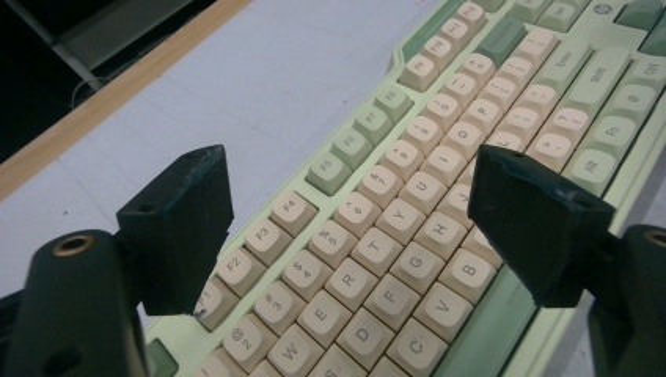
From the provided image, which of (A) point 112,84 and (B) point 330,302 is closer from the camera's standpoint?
(B) point 330,302

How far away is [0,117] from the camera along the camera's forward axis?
123.5cm

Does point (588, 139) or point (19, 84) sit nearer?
point (588, 139)

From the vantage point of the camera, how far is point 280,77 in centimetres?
29.2

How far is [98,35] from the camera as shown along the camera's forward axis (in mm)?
1315

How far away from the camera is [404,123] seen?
191mm

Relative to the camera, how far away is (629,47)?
7.50 inches

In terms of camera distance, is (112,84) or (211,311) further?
(112,84)

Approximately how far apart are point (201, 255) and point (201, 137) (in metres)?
0.21

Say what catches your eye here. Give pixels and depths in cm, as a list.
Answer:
- letter keys (377, 248): 15.3 cm

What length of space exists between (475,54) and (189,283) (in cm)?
19.7

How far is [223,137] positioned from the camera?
0.878 feet

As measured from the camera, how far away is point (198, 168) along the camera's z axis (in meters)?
0.09

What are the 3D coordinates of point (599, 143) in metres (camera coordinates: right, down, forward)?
(0.125, -0.021, 0.159)

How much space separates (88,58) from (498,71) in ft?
5.24

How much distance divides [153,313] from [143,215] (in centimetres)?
2.4

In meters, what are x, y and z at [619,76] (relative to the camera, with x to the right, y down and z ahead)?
(0.150, -0.059, 0.178)

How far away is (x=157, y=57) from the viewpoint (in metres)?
0.39
